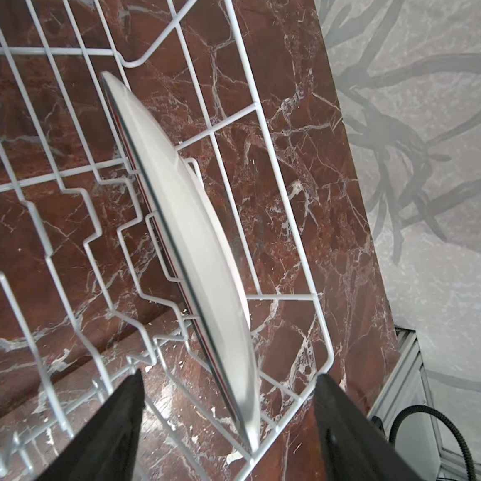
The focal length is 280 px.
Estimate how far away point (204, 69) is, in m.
0.319
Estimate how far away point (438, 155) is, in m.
0.480
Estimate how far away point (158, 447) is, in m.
0.252
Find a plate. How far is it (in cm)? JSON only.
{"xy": [153, 156], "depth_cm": 8.6}
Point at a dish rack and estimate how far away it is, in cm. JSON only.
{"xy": [150, 357], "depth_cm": 24.8}
